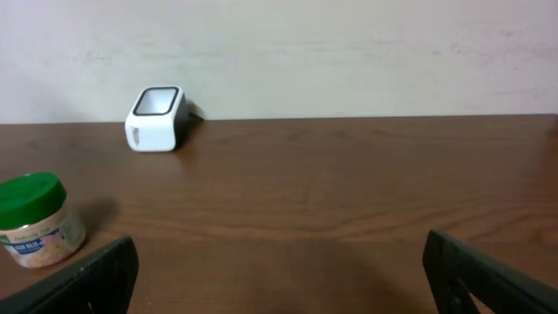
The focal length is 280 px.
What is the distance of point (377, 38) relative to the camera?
1.705 ft

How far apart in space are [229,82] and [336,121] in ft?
0.769

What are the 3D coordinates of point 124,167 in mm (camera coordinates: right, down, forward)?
(-253, 19, 468)

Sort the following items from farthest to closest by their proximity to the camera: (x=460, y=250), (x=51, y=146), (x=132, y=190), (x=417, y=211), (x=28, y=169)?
(x=51, y=146)
(x=28, y=169)
(x=132, y=190)
(x=417, y=211)
(x=460, y=250)

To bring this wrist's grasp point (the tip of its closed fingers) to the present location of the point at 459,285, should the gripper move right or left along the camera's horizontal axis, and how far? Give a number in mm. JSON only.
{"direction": "right", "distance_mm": 52}

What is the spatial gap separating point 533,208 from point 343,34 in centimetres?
38.9

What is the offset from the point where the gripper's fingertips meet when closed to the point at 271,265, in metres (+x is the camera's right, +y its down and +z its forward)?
(-0.005, 0.077, 0.194)

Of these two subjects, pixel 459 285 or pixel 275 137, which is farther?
pixel 275 137

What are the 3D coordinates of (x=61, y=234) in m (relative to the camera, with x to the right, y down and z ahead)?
(-0.226, 0.082, 0.294)

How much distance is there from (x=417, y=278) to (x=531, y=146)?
14.64 inches

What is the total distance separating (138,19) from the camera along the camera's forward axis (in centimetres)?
53.2

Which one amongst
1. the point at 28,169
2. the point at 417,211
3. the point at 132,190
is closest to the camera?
the point at 417,211

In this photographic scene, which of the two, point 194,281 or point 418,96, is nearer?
point 194,281

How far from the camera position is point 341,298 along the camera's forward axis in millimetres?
255

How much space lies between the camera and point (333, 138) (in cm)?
52.2

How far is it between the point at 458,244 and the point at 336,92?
20.59 inches

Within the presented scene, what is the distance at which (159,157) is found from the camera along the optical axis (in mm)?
491

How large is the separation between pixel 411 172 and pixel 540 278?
186 mm

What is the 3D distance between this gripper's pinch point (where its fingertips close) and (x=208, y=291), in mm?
206

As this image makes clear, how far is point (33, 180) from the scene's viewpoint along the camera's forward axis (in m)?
0.295

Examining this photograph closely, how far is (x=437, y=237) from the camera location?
0.089 metres

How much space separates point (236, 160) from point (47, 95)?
1.612 feet

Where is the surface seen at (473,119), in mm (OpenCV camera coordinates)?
(397, -74, 564)

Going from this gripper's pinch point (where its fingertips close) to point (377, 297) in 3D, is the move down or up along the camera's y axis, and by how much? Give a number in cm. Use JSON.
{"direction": "down", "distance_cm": 9.3}

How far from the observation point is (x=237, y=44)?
0.543 m

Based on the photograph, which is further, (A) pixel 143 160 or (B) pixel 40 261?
(A) pixel 143 160

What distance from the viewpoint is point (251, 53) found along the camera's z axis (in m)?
0.549
